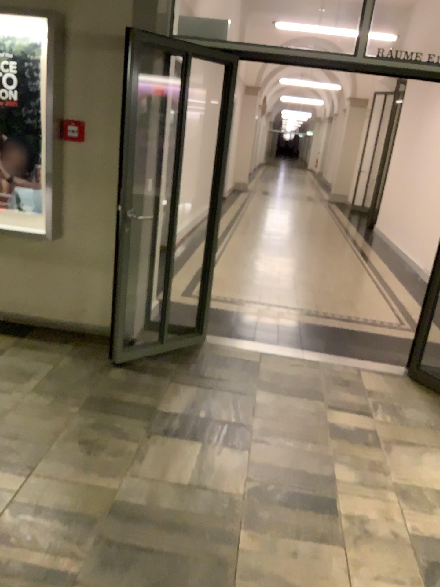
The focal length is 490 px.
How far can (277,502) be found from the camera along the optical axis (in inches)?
91.3

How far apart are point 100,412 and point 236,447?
2.64 ft

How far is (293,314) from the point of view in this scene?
476 centimetres

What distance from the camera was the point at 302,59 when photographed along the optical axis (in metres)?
3.35

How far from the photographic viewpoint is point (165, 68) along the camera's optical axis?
3.41 meters

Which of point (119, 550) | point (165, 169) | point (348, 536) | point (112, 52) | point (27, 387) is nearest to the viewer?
point (119, 550)

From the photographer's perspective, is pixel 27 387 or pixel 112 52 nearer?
pixel 27 387

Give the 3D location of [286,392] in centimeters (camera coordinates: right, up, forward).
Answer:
(45, -71, 333)

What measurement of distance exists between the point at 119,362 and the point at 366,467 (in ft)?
5.65

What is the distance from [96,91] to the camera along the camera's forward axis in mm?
3344

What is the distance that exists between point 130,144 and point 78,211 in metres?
0.78

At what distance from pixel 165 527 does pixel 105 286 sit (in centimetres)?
203

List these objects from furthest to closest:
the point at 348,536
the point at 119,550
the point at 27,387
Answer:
the point at 27,387 → the point at 348,536 → the point at 119,550

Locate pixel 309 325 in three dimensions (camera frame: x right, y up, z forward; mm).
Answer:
(833, -356, 4543)

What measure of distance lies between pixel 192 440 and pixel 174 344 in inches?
43.1

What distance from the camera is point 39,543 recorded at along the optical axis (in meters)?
1.94

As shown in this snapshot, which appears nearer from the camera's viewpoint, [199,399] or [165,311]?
[199,399]

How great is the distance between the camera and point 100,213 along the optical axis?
3.58 m

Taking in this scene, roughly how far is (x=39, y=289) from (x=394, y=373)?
281cm

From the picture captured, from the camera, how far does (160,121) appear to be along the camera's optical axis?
3.60 m

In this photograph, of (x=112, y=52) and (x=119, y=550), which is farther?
(x=112, y=52)

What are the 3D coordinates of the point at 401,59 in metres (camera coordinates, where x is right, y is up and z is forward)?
(1.20, 1.50, 3.25)

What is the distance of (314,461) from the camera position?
2648 millimetres
